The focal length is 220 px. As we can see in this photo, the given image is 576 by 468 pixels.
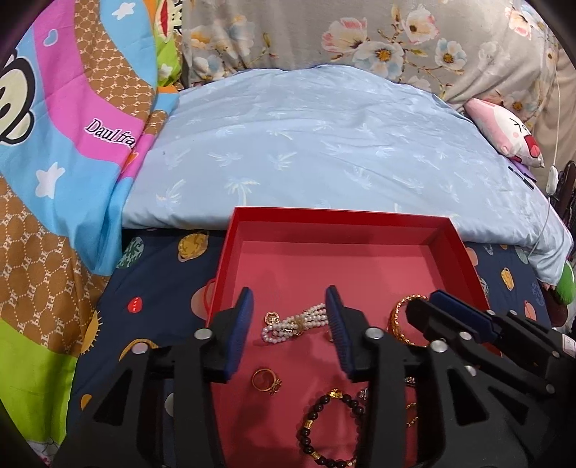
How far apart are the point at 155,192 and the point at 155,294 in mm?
127

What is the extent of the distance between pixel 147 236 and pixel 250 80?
65.7 cm

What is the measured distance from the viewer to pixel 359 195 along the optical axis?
250 mm

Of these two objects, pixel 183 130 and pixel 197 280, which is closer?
pixel 197 280

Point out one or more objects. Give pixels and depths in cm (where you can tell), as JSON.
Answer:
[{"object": "shallow red cardboard tray", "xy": [230, 248], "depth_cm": 18.9}, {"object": "gold clasp", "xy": [298, 325], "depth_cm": 17.1}, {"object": "gold ring", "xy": [265, 381]}]

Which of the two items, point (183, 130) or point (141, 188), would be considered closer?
point (141, 188)

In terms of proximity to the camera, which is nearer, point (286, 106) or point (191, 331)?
point (191, 331)

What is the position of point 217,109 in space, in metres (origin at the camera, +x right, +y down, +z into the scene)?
(-0.162, -0.285, 0.433)

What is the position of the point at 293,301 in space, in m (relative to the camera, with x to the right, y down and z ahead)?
(0.005, 0.062, 0.195)

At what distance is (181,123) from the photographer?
382 mm

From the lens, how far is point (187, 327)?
0.174 m

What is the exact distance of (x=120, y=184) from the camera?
23.4cm

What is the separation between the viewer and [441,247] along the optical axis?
0.218 meters

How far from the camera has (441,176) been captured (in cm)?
30.1

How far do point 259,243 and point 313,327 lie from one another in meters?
0.104

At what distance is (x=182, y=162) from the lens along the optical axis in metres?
0.279

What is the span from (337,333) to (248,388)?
109mm

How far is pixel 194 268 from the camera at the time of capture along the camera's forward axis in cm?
21.7
